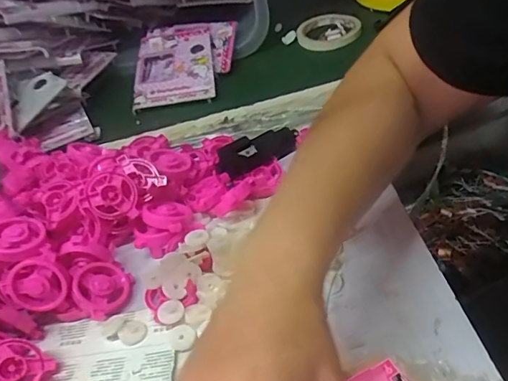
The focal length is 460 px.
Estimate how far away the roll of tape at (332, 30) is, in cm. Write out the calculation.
Edge pixels: (296, 37), (361, 26)
Physical size ≈ 10.5 cm
Size in the image = √((361 − 296)² + (37 − 26)²) = 66 px
Distance from the camera = focal length × physical size ÷ size in the image = 460 × 10.5 ÷ 66 = 73.2 cm
